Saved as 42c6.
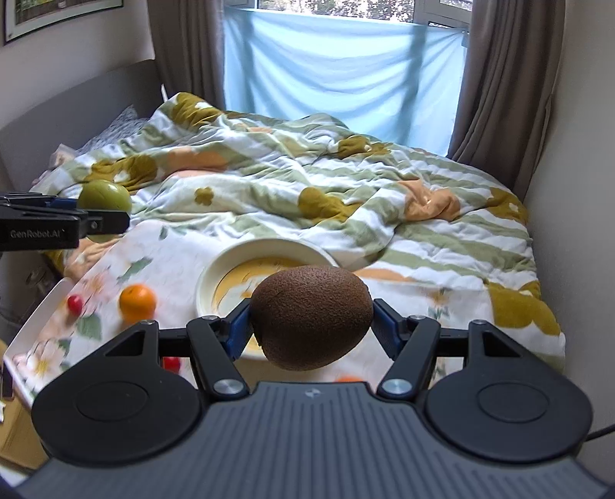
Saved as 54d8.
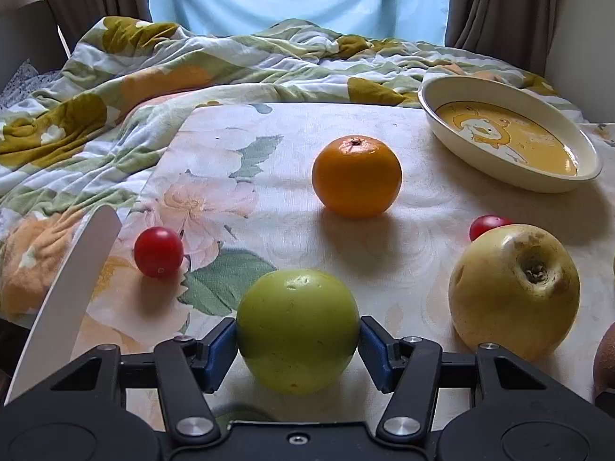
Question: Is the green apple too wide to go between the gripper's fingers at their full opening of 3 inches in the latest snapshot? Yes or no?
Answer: no

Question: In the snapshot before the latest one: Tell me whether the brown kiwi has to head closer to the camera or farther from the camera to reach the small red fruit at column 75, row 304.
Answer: farther

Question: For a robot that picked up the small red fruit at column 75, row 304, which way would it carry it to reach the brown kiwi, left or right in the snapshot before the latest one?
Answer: right

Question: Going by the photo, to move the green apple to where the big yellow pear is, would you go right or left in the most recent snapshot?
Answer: right

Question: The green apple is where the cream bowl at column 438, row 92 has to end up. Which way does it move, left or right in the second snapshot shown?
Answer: left

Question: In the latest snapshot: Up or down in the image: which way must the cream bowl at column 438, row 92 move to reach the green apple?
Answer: down

